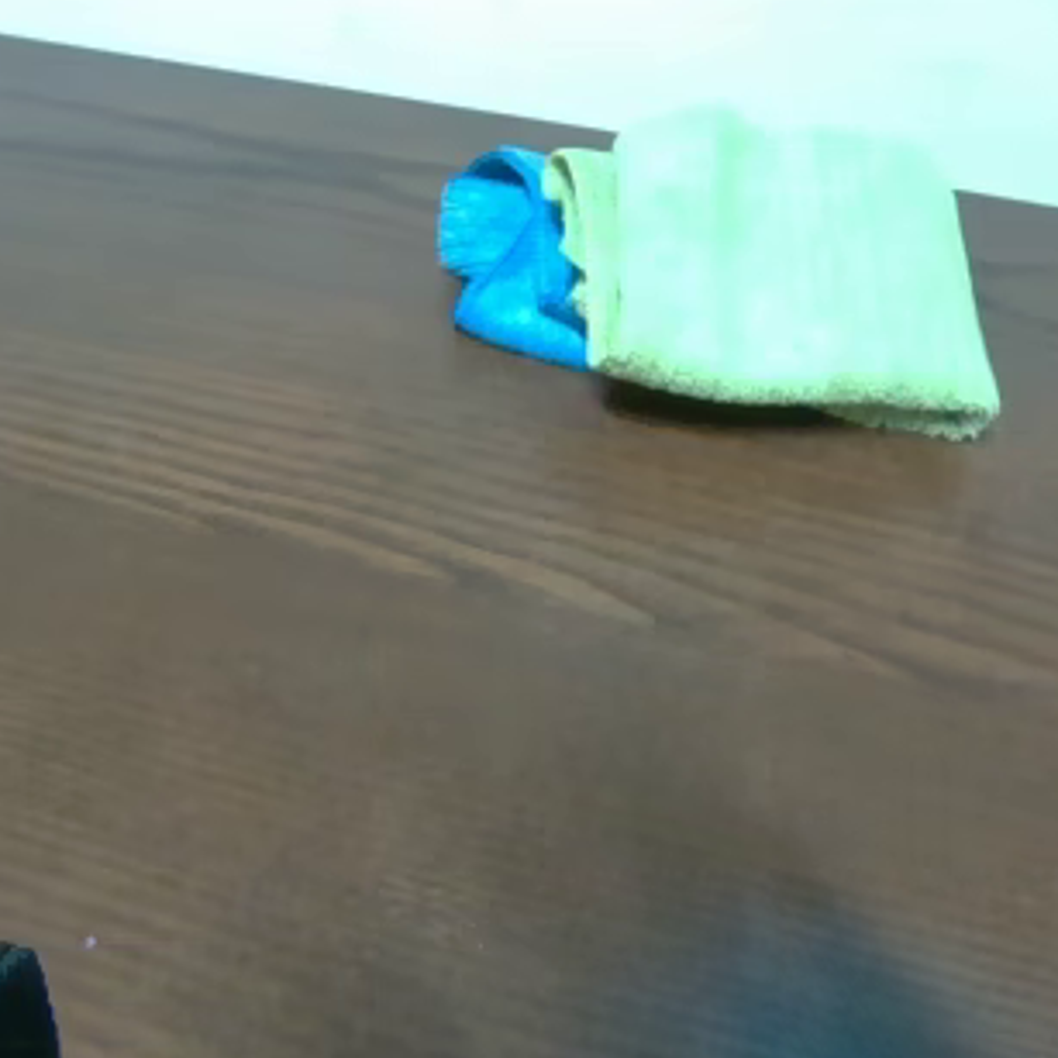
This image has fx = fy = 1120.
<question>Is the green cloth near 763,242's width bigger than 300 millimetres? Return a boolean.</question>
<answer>False</answer>
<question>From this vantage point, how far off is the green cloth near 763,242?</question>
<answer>382 millimetres.</answer>
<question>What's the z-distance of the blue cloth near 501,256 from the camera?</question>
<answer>425 millimetres.</answer>
